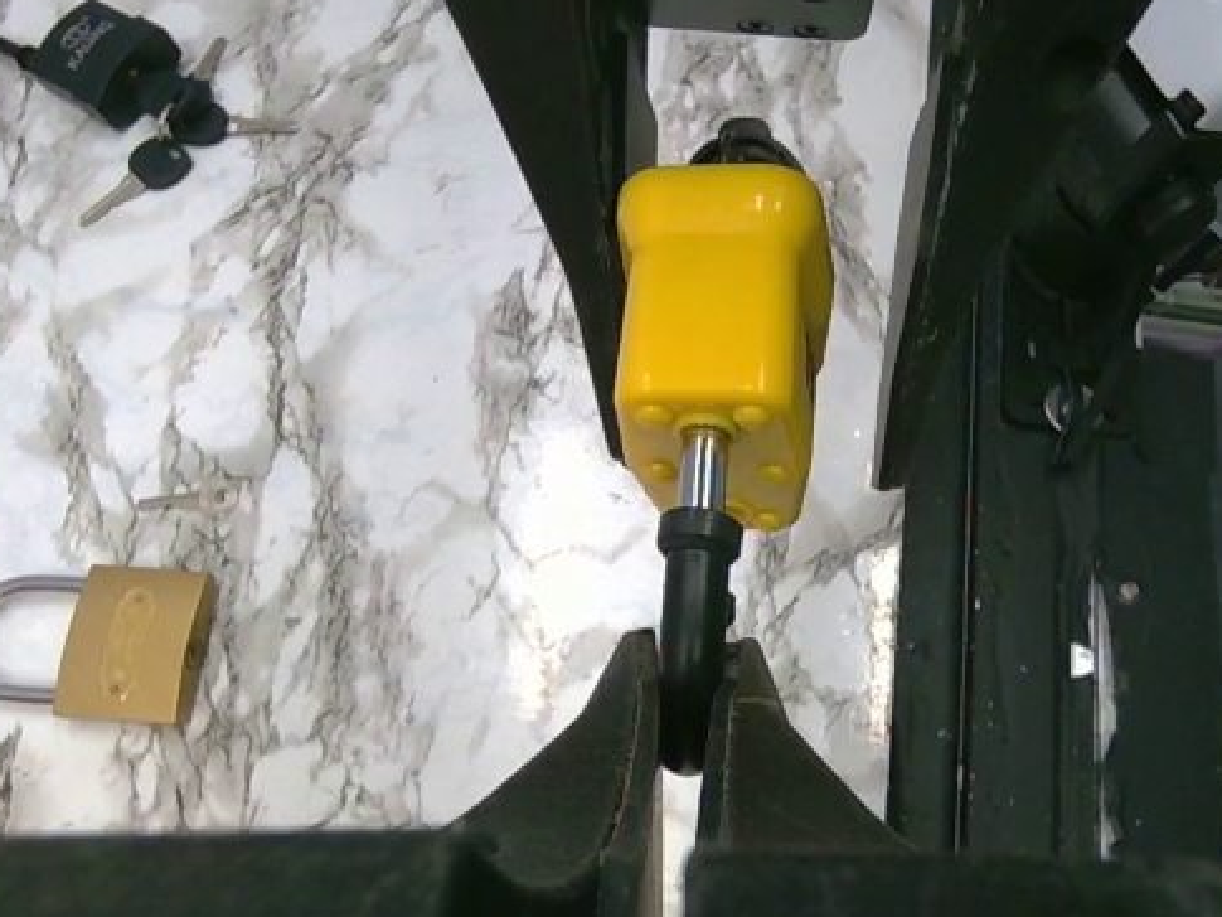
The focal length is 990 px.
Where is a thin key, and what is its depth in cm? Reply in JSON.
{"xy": [159, 159], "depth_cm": 50.4}
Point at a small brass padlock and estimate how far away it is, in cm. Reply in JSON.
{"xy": [142, 623], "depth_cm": 41.8}
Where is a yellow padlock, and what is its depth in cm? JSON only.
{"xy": [724, 240], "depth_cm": 12.8}
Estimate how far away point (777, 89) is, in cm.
55.9
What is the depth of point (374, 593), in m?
0.448
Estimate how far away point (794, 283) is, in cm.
12.9
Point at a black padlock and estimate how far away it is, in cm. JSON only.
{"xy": [97, 59], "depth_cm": 49.4}
